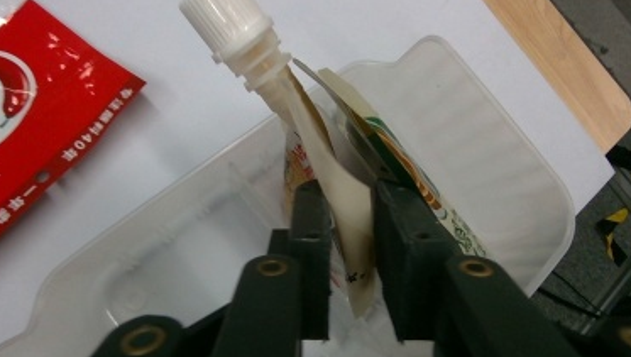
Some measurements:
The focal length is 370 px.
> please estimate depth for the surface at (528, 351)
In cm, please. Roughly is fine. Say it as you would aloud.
five centimetres
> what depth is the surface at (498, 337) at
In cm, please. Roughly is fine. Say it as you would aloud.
five centimetres
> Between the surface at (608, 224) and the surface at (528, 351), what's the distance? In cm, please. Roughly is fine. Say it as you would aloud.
one hundred twenty-seven centimetres
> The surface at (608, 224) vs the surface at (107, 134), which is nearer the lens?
the surface at (107, 134)
